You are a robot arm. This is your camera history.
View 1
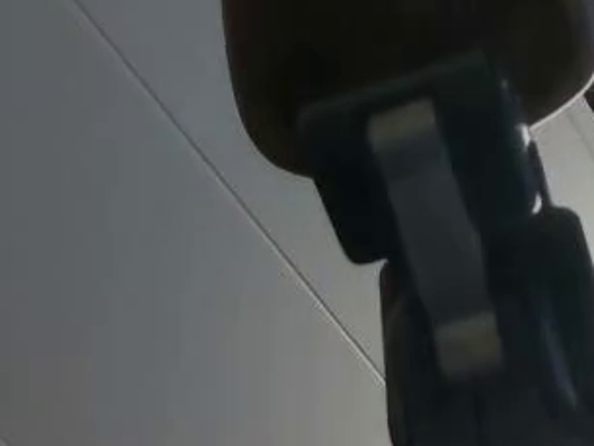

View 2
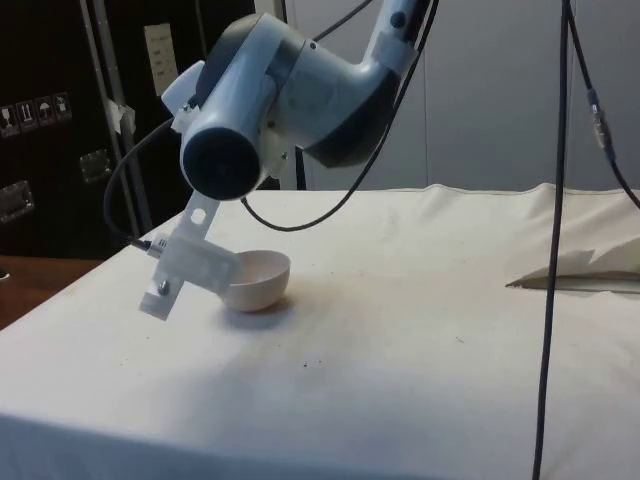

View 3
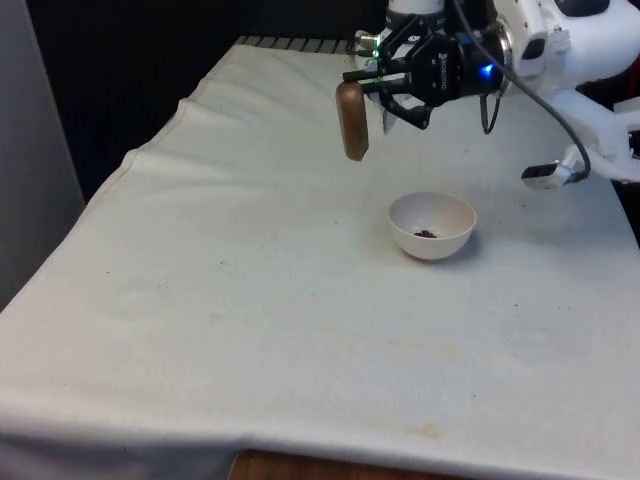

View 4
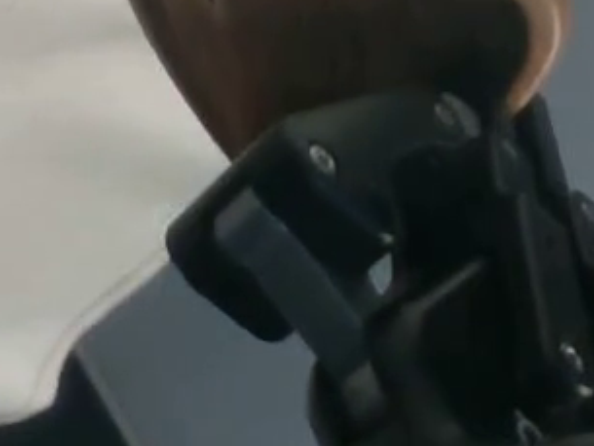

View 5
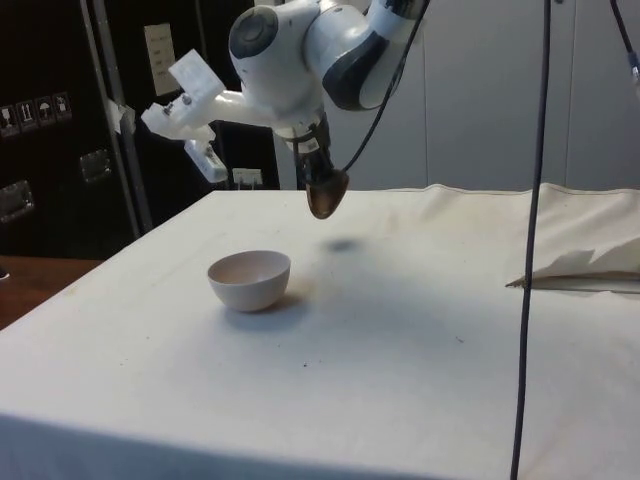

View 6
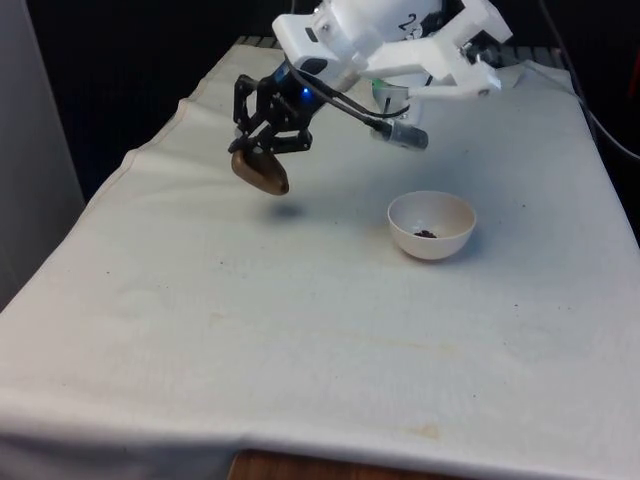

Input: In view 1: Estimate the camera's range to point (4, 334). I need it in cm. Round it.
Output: 133 cm.
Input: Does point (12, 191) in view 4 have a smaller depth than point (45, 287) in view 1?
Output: Yes.
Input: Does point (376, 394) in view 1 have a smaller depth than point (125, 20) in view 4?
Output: No.
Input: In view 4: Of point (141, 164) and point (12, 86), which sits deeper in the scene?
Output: Point (141, 164).
